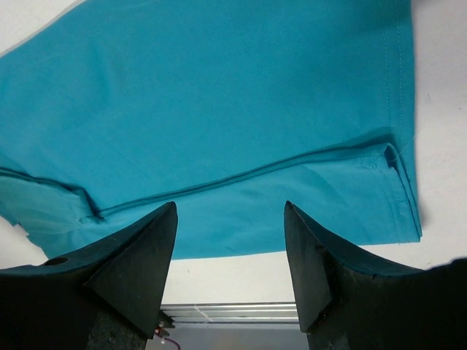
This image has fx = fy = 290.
Give the distance from the end effector fingertips to the teal fabric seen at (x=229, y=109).
A) 24 cm B) 12 cm
B

